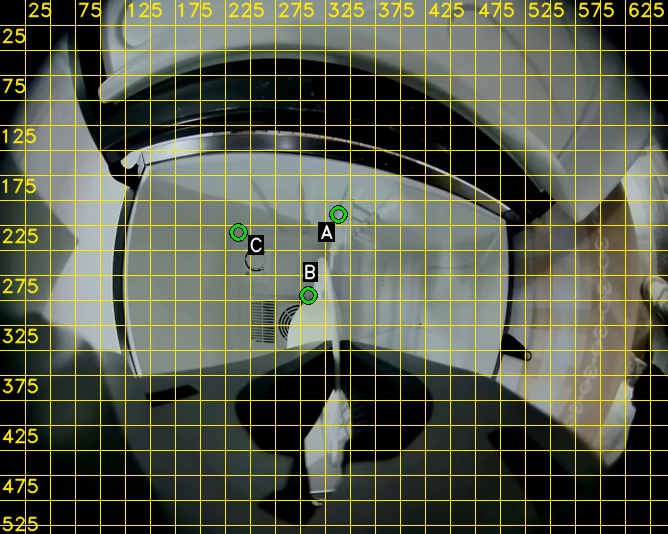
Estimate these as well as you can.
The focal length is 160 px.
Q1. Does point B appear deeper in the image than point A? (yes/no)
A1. Yes.

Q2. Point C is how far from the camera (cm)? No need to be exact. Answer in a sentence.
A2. Along the camera's viewing axis, point C is 25 cm out.

